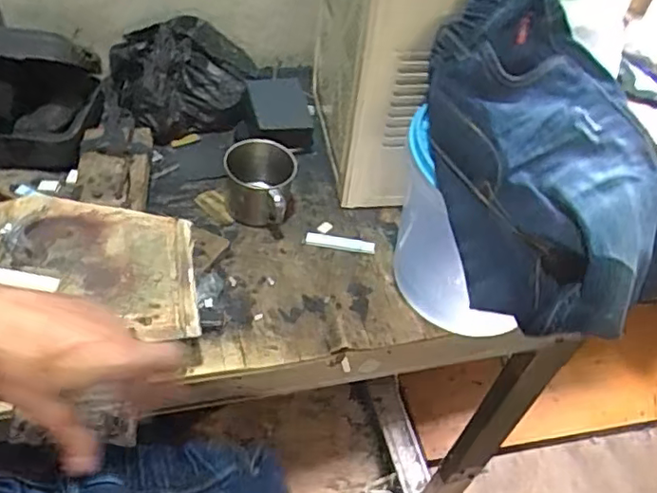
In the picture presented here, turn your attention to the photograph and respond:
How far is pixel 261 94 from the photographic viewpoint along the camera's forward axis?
2.717 ft

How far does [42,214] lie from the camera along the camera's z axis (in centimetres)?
61.6

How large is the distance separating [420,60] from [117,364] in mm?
420

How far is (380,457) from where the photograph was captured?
4.612 ft

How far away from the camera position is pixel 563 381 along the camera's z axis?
5.184ft

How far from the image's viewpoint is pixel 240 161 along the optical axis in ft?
2.469

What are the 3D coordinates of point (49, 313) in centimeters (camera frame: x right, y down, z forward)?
(-17.6, 4.2, 38.1)

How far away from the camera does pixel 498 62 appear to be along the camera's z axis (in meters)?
0.527

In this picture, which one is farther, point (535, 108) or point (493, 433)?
point (493, 433)

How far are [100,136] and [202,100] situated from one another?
5.50 inches

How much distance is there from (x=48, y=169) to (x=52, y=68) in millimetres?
124

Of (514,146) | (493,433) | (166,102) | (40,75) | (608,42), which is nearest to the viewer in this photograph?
(514,146)

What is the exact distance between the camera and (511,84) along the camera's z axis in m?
0.527

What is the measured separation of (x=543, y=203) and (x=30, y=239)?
19.02 inches

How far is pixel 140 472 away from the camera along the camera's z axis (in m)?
0.474

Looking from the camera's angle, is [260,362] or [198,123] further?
[198,123]

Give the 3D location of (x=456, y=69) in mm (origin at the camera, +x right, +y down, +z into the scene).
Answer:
(113, -157, 533)

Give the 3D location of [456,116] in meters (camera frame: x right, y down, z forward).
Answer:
(0.108, -0.111, 0.510)

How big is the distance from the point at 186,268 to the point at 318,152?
0.996ft

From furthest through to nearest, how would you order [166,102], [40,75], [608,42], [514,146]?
1. [166,102]
2. [40,75]
3. [608,42]
4. [514,146]

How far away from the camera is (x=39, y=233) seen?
1.977 ft

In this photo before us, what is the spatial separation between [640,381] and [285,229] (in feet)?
4.304
